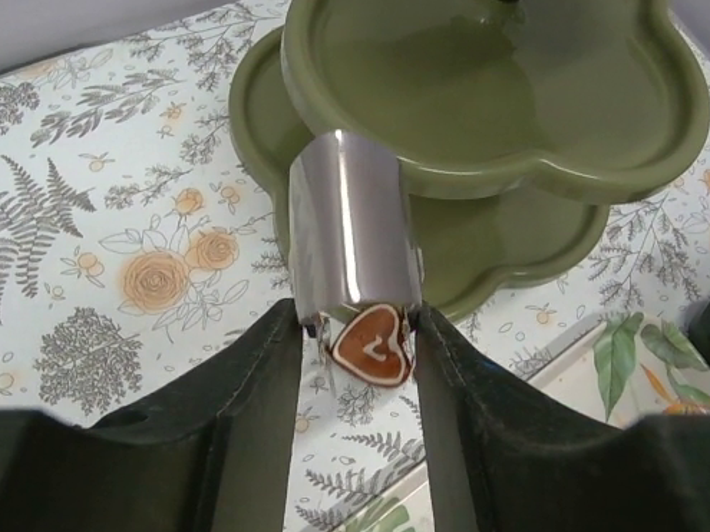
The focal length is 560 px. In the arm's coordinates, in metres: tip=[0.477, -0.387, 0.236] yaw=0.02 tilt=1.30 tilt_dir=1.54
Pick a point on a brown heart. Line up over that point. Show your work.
Brown heart: pixel (367, 350)
Where the gripper would land: (359, 316)
Offset right in the picture ≈ 0.001 m
Offset up in the picture ≈ -0.011 m
Picture right, in the arm's axes = (cos(yaw), sin(yaw)) = (cos(0.02), sin(0.02)) = (1.000, 0.020)
Picture up, in the arm's axes = (-sin(yaw), cos(yaw)) = (-0.020, 1.000)
Move = offset right × picture right + offset up × picture up = 0.001 × (1.000, 0.020) + (-0.011) × (-0.020, 1.000) = (0.001, -0.011) m
Target = tip + move = (0.477, -0.387) + (0.001, -0.011) = (0.478, -0.398) m
Distance to move = √(0.001² + (-0.011)²) = 0.011 m
Lined up to begin with (within 0.02 m)? 0.011 < 0.02, so yes
